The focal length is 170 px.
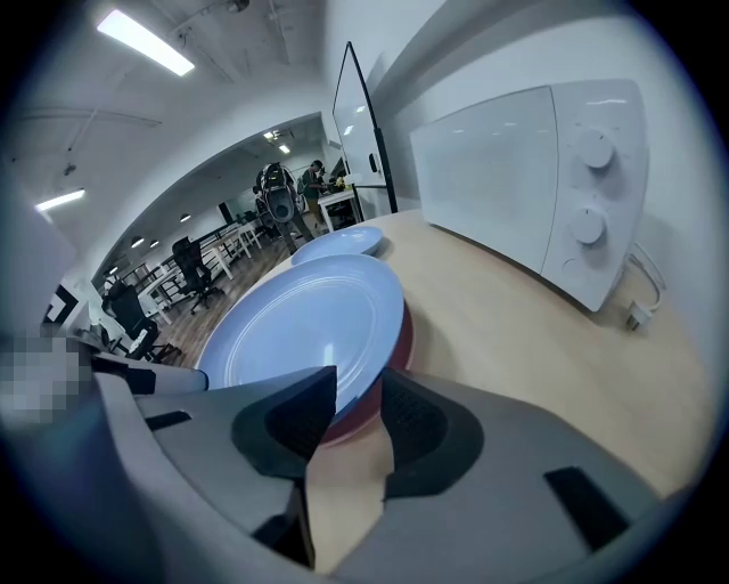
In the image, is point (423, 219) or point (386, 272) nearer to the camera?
point (386, 272)

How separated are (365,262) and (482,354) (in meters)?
0.159

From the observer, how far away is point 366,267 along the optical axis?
18.3 cm

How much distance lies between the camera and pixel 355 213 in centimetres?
308.3

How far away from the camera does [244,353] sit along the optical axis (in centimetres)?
16.9

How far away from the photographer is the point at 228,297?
237.3 centimetres

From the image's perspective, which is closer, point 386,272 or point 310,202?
point 386,272

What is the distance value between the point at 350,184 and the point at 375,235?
1731mm

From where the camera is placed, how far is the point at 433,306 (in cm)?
22.6

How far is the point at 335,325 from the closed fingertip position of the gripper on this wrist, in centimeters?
6.8

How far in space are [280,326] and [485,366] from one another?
0.228 metres

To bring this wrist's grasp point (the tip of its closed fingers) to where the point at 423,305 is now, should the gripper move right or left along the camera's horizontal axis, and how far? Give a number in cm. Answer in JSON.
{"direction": "right", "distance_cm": 9.3}

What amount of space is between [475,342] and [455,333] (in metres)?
0.025

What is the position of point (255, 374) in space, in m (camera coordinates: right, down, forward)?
(-0.112, 0.093, 0.153)

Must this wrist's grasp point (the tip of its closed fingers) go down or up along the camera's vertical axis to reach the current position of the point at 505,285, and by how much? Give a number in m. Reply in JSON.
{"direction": "up", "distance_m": 0.054}

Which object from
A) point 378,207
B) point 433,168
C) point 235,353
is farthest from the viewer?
point 378,207

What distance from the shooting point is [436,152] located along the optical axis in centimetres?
29.7

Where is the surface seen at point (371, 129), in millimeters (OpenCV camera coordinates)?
(56, -863, 754)

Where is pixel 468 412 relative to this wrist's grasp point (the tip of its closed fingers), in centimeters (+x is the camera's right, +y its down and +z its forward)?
(4.7, -0.5, -5.6)

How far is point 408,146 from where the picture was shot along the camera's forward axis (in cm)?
101.4

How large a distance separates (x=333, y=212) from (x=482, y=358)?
352.7 centimetres

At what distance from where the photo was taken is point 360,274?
0.187 m

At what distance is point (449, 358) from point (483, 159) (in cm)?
30.0

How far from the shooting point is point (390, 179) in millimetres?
869

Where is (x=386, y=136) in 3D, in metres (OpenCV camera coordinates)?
(0.218, -1.311, 1.218)

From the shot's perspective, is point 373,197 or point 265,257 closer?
point 373,197

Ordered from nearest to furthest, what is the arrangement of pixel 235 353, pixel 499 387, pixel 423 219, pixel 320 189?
1. pixel 499 387
2. pixel 235 353
3. pixel 423 219
4. pixel 320 189
